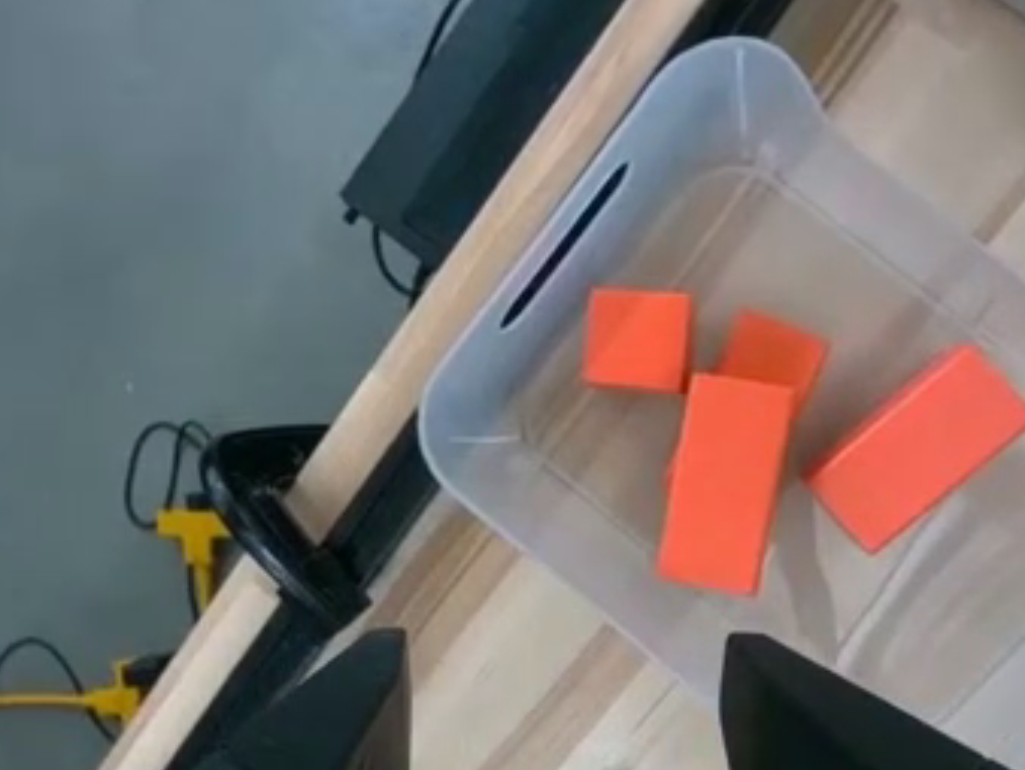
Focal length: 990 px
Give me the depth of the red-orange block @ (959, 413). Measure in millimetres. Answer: about 278 millimetres
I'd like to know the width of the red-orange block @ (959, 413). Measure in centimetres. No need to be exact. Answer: about 3 centimetres
